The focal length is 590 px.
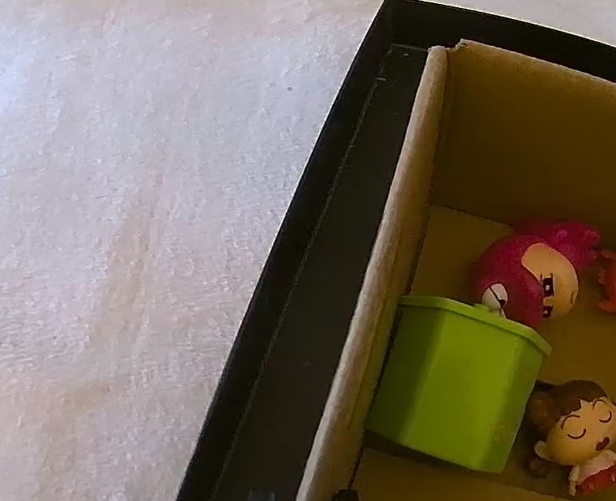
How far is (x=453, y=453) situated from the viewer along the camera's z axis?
0.529ft

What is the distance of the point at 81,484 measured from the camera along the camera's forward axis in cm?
21.1

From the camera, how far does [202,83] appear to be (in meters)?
0.312

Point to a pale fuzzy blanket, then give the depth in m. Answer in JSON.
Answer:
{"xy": [13, 168], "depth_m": 0.303}

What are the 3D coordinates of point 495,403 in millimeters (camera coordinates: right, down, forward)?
(55, 43, 163)

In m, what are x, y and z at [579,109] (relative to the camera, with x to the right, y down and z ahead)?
(0.084, -0.047, 0.169)

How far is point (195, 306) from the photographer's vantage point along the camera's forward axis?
24.5 cm

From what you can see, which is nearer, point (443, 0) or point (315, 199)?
point (315, 199)

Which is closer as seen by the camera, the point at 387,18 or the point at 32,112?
the point at 387,18

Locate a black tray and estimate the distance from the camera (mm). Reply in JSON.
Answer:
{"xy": [306, 231], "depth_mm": 248}

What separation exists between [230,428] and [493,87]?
151 mm

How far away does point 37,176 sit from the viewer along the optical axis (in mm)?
296

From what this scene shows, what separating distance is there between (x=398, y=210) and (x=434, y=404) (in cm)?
5.9

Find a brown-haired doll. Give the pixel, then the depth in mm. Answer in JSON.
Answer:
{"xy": [579, 433], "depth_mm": 174}

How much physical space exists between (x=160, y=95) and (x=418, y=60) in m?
0.139

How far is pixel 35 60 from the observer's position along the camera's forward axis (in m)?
0.348

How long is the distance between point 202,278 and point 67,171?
108 millimetres

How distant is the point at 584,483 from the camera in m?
0.176

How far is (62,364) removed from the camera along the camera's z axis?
23.8cm

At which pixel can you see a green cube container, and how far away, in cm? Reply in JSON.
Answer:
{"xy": [448, 389], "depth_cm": 16.6}

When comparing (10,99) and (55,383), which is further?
(10,99)
